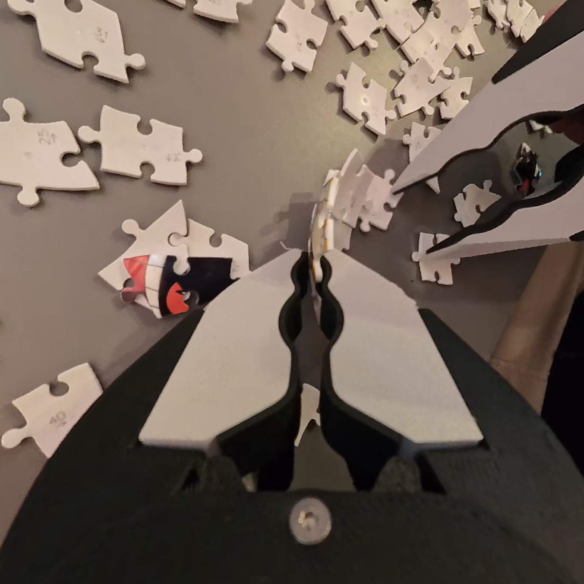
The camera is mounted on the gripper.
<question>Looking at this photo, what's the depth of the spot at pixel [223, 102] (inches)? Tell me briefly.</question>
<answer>It's 6.0in away.</answer>
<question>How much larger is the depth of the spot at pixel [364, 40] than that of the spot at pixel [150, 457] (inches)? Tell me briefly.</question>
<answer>By about 4.6in.</answer>
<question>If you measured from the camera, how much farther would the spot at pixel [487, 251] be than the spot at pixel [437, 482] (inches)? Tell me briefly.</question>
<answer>Around 4.5in deeper.</answer>
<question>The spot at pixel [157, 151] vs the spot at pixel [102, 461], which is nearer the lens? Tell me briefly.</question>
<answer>The spot at pixel [102, 461] is closer.</answer>
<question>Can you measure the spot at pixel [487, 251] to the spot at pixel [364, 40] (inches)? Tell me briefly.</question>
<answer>They're about 5.2in apart.</answer>
